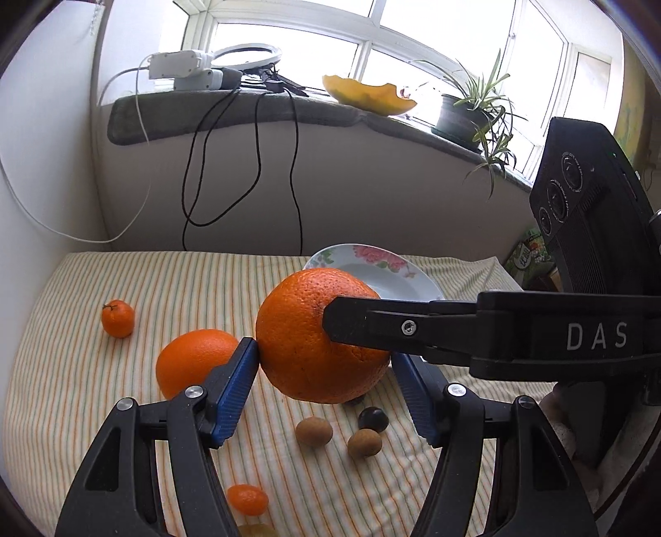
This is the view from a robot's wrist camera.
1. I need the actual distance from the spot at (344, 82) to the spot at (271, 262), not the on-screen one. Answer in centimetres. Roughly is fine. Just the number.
34
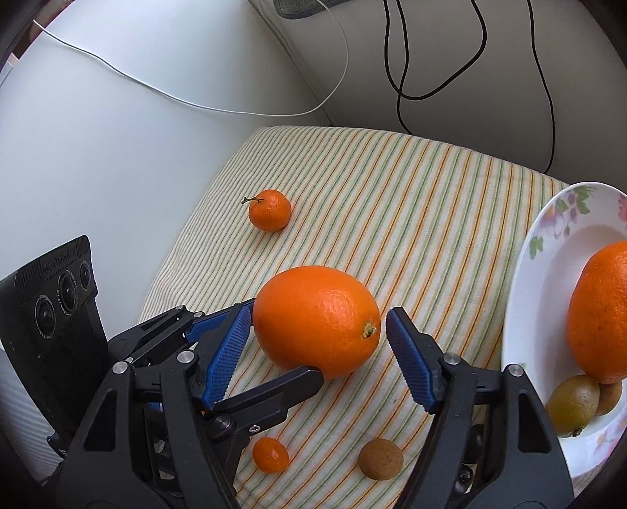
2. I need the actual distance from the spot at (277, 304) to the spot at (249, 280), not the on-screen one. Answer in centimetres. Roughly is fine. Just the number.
10
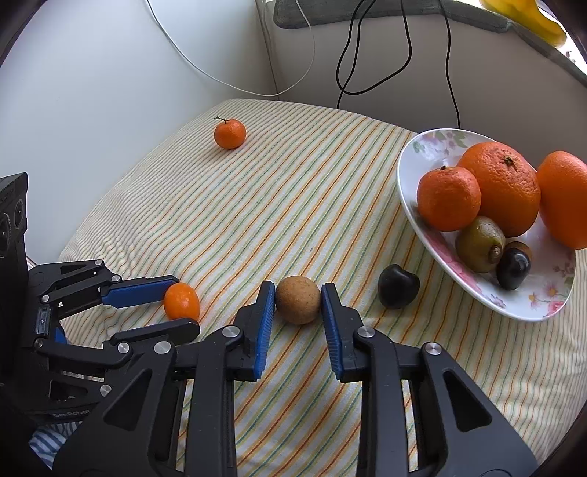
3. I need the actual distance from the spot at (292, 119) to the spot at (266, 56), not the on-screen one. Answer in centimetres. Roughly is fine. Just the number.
29
